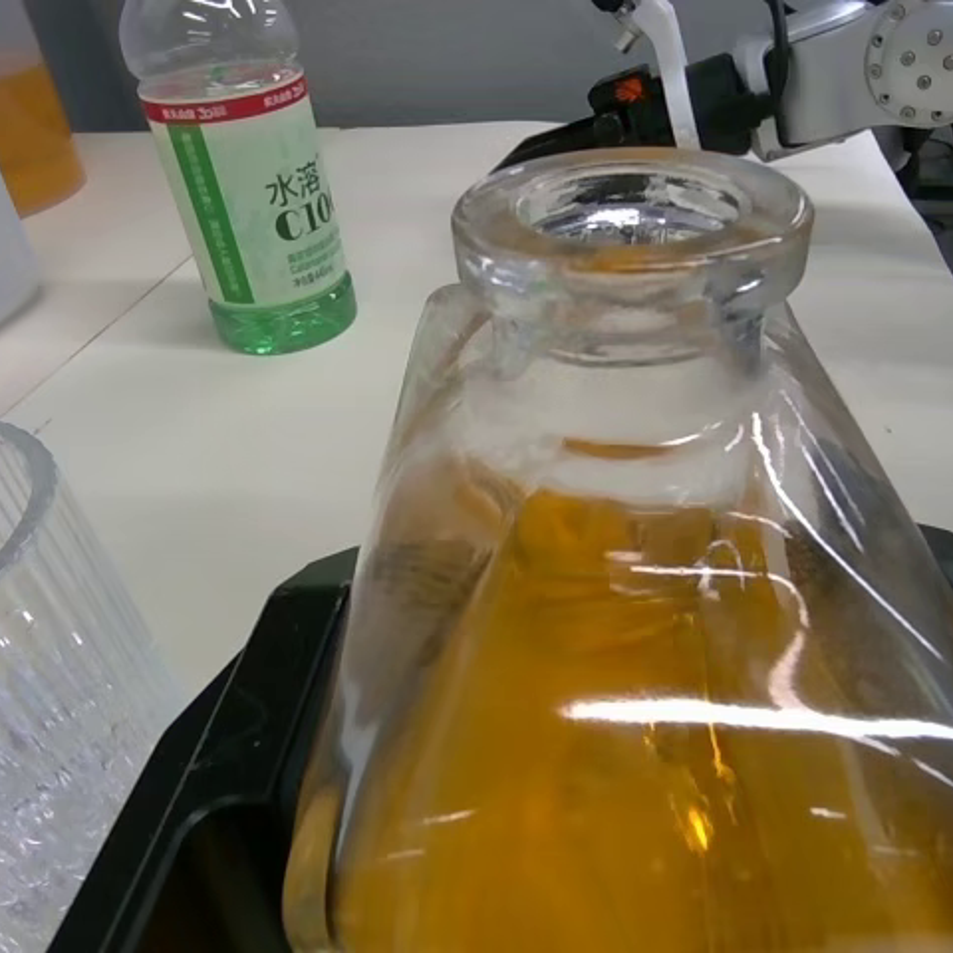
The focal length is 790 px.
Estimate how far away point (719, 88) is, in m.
0.360
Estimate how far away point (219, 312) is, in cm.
33.5
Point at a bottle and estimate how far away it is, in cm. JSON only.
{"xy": [217, 70], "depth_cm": 27.6}
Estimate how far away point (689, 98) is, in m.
0.360
